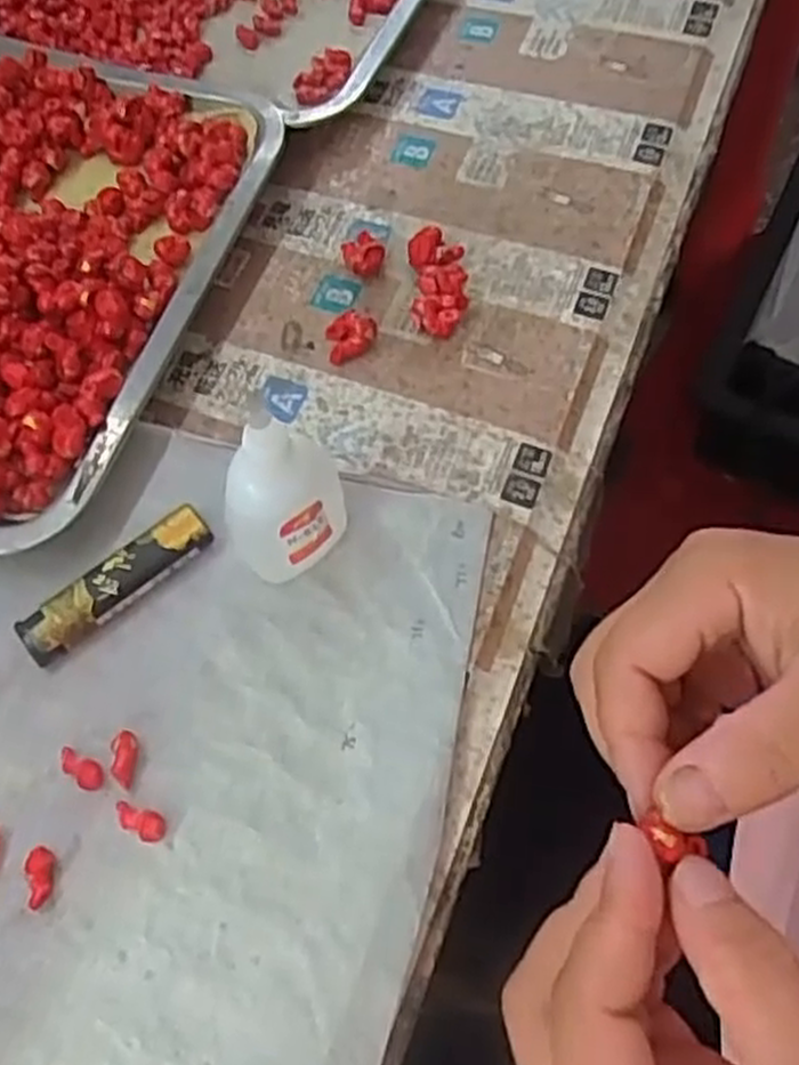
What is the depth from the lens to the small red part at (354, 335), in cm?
39.4
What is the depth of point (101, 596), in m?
0.341
